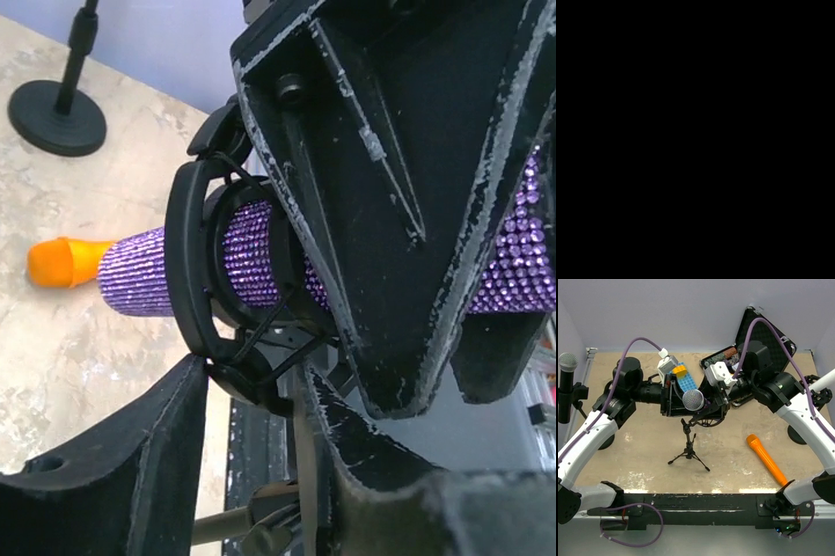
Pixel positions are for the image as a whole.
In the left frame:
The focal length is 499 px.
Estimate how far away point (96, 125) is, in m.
0.61
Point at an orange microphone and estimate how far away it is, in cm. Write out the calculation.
Position in the image: (66, 261)
Opposite edges: (72, 239), (72, 286)
Size in pixels = 286 - 239 = 47 px
True size ~ 4.4 cm
Distance from the camera = focal length * true size / size in pixels = 499 * 4.4 / 47 = 46.7 cm
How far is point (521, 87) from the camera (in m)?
0.08
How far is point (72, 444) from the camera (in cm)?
8.2
